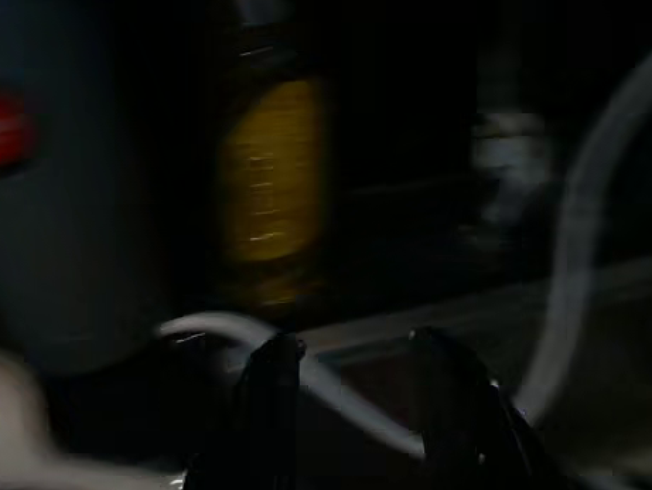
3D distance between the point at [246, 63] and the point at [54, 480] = 10.3 inches
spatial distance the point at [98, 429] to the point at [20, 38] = 7.9 inches
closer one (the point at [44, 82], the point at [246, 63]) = The point at [44, 82]
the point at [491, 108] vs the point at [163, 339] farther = The point at [491, 108]
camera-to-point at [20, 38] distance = 10.5 inches
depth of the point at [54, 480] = 9.7 inches
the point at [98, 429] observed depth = 11.8 inches
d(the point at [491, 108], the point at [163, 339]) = 12.3 inches
